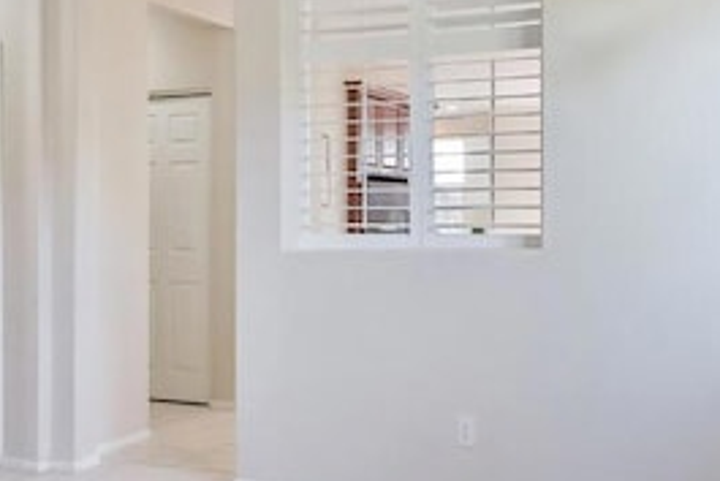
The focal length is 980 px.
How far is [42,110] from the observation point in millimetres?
4714

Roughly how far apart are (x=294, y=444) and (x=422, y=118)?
4.92 feet

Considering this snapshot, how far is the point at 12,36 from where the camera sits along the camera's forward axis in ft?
15.6

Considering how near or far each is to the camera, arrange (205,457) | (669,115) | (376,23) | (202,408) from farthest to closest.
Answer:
1. (202,408)
2. (205,457)
3. (376,23)
4. (669,115)

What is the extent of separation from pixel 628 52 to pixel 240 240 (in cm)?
183

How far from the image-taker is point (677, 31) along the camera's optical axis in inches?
139

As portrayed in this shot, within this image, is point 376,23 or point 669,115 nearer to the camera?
point 669,115

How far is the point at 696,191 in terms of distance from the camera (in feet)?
11.5

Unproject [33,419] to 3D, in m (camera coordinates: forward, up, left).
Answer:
(4.71, -0.86, 1.55)

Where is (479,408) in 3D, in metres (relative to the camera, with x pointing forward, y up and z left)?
(3.88, -0.67, -0.48)

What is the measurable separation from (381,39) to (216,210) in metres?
2.53

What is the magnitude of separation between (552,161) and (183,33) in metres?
3.49

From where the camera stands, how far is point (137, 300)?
529 cm

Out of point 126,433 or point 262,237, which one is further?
point 126,433

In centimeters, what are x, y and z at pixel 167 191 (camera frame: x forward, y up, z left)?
(654, 32, 127)

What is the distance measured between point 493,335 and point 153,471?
6.15 feet

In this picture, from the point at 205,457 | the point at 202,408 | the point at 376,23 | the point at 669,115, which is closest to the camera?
the point at 669,115

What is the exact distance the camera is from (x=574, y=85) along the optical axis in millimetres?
3683

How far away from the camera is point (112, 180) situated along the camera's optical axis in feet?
16.6

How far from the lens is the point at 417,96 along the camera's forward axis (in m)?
4.08

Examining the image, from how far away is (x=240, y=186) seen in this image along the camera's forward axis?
4346 mm

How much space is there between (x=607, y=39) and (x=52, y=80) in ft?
8.58

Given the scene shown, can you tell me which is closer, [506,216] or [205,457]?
[506,216]
